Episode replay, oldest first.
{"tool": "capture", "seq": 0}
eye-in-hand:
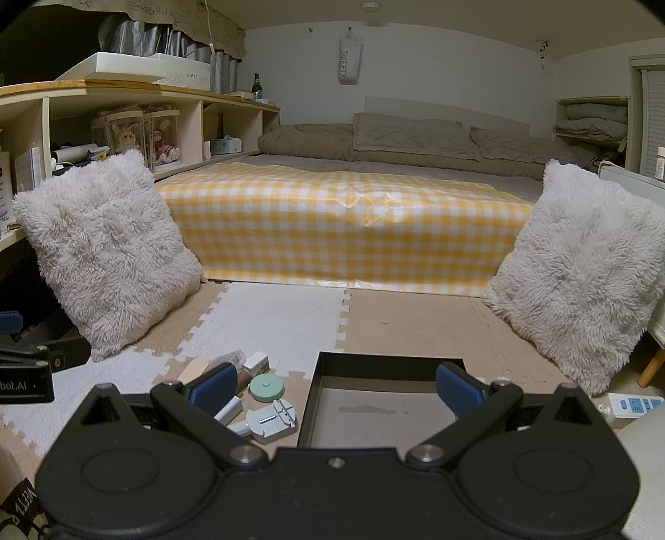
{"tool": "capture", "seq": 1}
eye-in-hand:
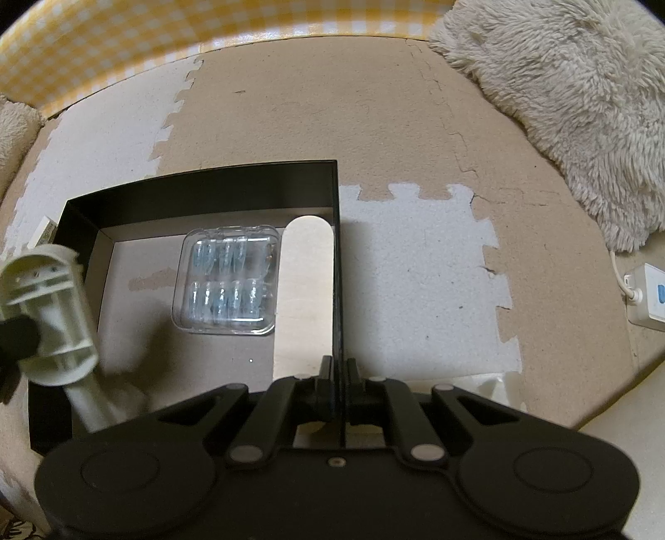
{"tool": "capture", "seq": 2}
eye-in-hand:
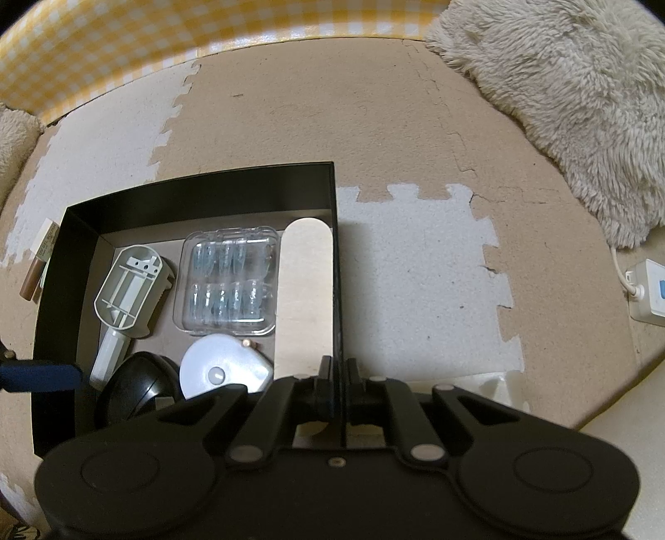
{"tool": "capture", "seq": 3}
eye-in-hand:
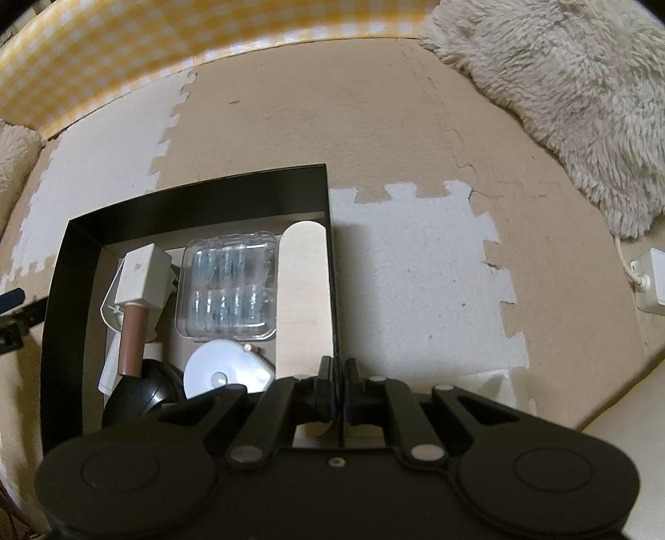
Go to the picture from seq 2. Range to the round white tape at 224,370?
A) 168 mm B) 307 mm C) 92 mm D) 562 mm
A
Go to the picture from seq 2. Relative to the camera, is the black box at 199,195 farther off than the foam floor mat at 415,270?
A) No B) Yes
A
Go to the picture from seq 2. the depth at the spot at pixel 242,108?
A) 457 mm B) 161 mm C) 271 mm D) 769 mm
C
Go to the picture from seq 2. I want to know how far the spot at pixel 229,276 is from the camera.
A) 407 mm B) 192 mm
B
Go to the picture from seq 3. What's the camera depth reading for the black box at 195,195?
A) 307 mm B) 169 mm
B
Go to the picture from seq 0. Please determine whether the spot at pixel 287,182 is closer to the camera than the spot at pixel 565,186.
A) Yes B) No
B
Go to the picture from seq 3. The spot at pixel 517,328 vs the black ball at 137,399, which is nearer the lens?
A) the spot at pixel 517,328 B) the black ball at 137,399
B
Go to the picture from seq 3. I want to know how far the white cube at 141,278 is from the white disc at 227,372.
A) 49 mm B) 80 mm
B
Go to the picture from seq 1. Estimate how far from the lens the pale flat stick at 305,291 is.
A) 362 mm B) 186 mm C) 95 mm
B
